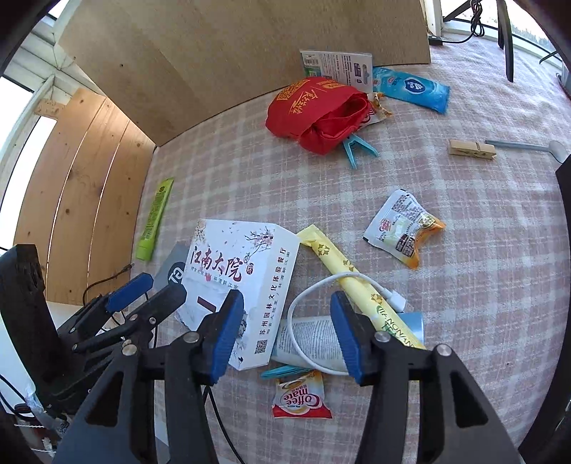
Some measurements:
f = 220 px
How far is the surface at <349, 351> from me, looking through this camera? Measure in m. Digits only. -> 0.079
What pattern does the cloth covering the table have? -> It has a checked pattern of pale, crossing lines.
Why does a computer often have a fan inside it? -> The fan moves air over the hot parts to keep them from overheating.
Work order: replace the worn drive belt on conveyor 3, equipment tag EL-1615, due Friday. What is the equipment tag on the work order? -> EL-1615
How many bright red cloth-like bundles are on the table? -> One
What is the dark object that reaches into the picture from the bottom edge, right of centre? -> A black gripper jaw
Can you tell if the white tube located at <314, 342> is closer to the camera than the surface at <295, 198>? True or false? -> True
